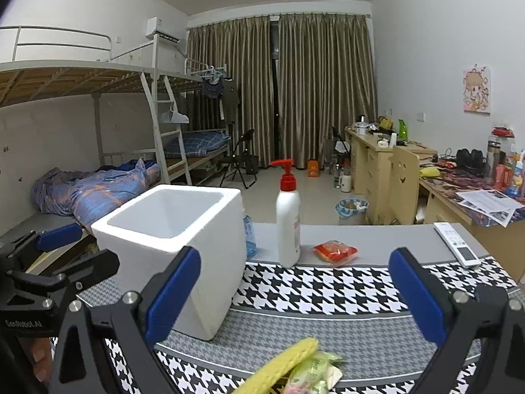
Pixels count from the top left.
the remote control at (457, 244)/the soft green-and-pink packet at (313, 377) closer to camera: soft green-and-pink packet
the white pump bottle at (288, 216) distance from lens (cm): 38.3
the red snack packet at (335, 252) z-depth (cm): 42.2
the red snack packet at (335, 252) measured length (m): 0.084
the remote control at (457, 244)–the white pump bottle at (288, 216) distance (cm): 38.7
